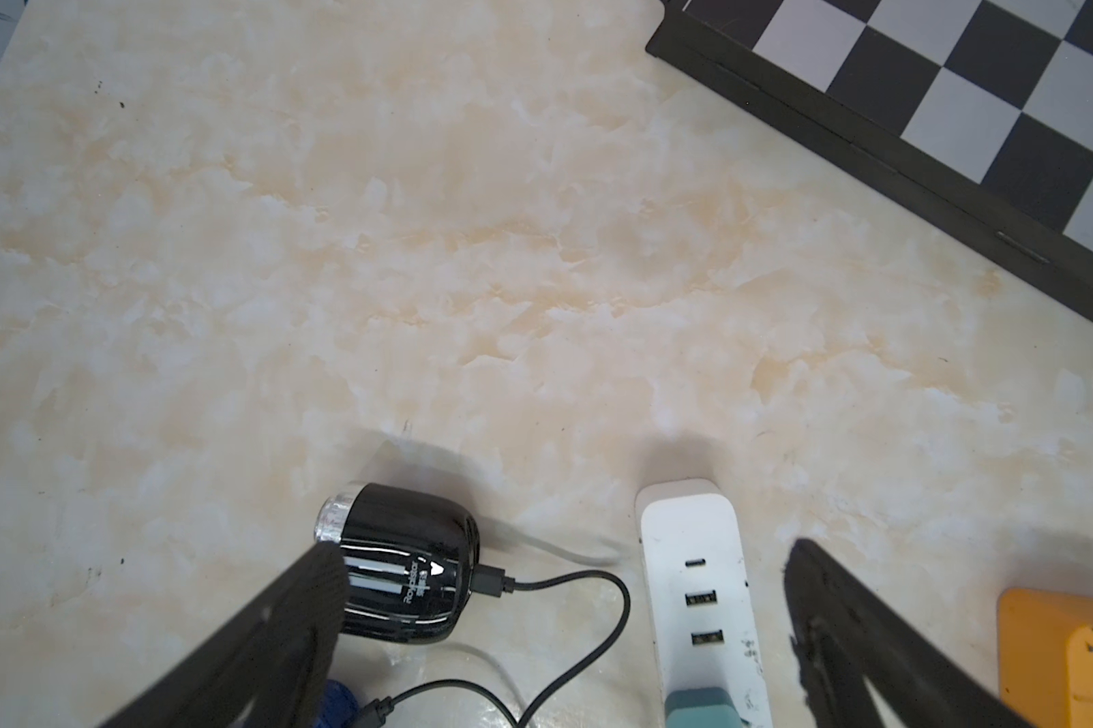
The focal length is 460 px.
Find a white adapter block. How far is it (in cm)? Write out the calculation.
Pixel: (703, 615)
Edge pixels: (652, 615), (749, 600)
Span in the image = √((749 − 652)² + (615 − 600)²) = 98 px
Physical span ≈ 3.9 cm
Depth = focal length × physical span ÷ span in the image = 460 × 3.9 ÷ 98 = 18.3 cm
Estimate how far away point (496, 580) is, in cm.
19.8
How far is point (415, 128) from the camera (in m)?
0.248
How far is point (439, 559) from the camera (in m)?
0.190
